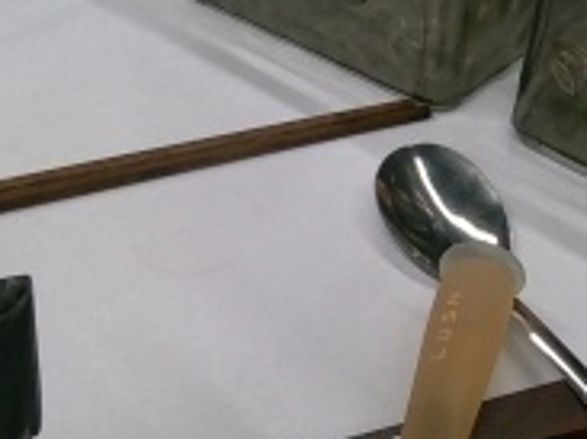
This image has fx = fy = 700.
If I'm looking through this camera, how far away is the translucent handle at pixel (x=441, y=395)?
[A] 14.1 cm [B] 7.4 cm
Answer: A
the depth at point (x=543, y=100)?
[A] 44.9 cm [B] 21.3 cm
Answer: B
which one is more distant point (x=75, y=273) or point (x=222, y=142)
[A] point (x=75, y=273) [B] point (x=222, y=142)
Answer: B
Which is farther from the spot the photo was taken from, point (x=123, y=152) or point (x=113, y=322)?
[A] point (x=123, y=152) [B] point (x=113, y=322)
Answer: A
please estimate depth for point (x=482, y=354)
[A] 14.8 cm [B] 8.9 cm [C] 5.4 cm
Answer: A
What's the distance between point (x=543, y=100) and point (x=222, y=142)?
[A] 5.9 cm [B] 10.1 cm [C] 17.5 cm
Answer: B
